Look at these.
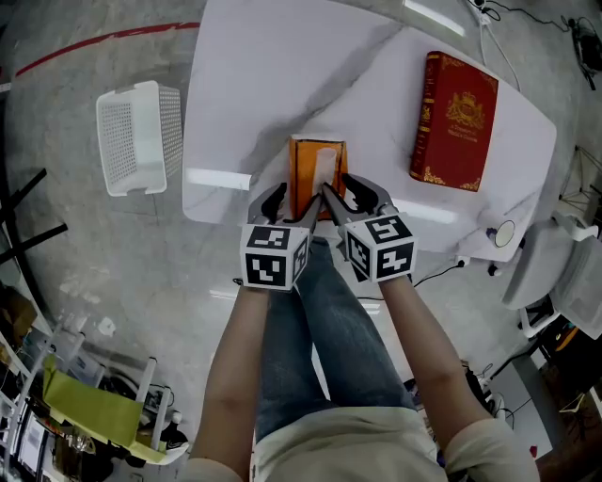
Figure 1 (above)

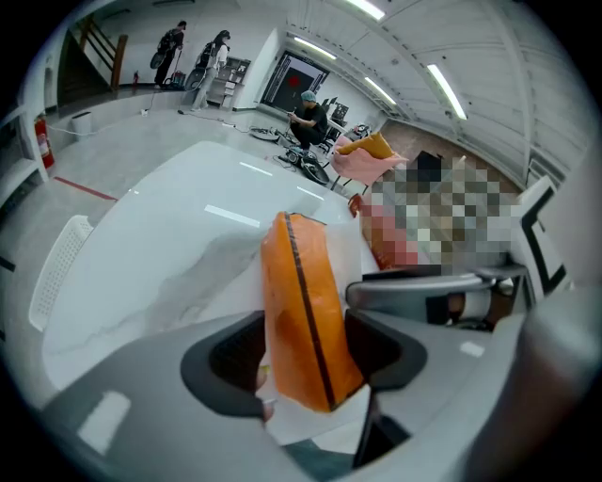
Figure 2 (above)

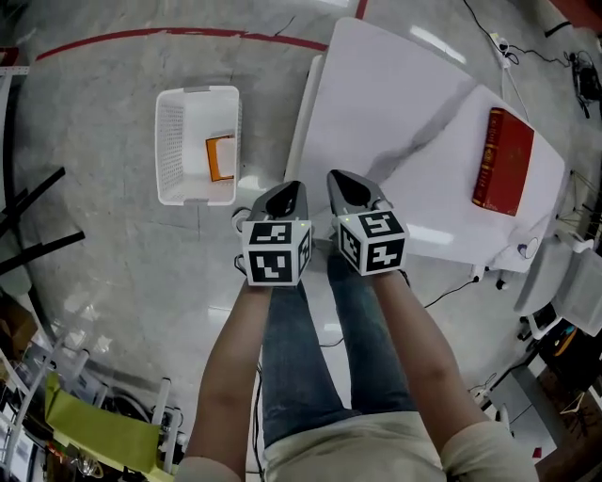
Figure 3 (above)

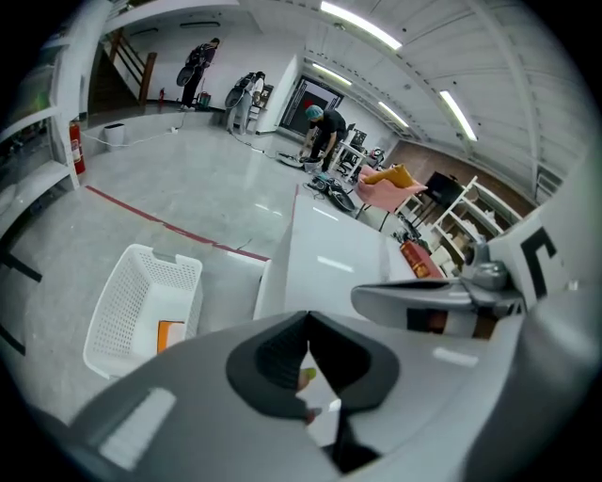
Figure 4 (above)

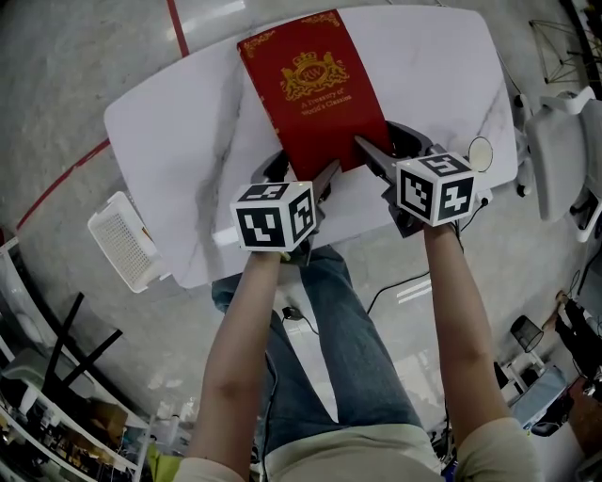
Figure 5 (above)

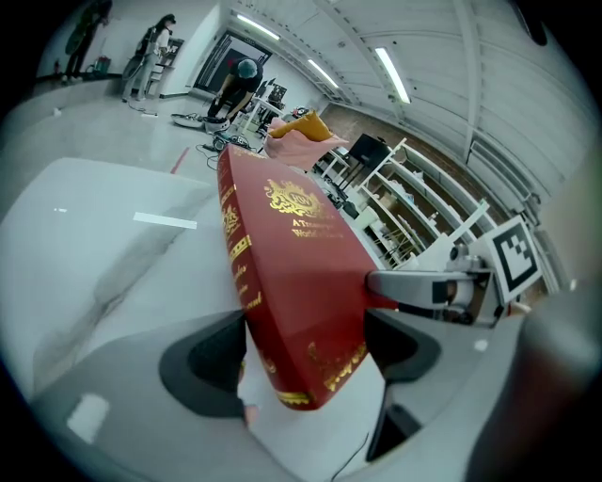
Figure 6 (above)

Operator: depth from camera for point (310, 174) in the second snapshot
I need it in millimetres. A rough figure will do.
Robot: 1490 mm.
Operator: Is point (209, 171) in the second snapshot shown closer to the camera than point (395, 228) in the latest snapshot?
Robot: Yes.
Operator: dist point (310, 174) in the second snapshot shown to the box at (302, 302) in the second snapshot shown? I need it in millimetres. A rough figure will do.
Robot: 1617 mm.
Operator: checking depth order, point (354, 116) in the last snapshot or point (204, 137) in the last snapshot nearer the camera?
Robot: Point (204, 137) in the last snapshot.
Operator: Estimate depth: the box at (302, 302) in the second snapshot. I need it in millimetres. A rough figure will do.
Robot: 83 mm.
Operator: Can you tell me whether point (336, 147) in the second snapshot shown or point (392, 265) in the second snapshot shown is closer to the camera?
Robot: Point (392, 265) in the second snapshot shown.
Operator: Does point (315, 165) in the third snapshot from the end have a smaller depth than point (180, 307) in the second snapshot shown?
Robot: No.
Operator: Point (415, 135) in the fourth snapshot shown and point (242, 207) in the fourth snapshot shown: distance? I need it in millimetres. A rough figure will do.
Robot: 6217 mm.
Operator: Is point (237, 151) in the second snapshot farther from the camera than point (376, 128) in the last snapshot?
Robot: No.
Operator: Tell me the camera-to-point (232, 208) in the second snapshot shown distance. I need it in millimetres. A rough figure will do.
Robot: 195 mm.
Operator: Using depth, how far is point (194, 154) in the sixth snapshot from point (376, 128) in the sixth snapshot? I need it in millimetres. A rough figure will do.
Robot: 4645 mm.
